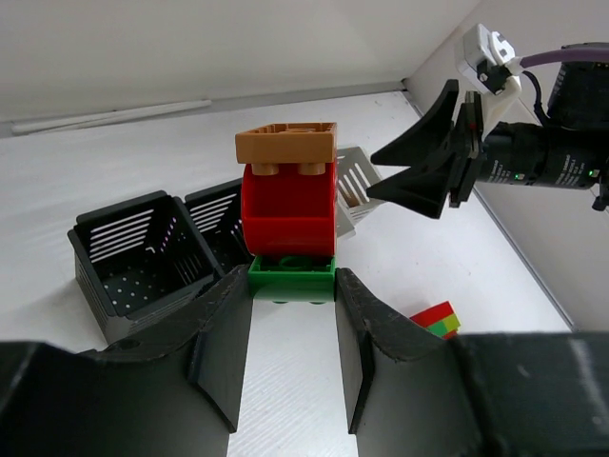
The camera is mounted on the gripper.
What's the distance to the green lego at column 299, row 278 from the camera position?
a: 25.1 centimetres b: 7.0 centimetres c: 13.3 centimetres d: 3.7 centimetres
c
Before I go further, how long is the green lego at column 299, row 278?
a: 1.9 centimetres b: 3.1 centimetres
b
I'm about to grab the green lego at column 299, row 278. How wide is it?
1.6 centimetres.
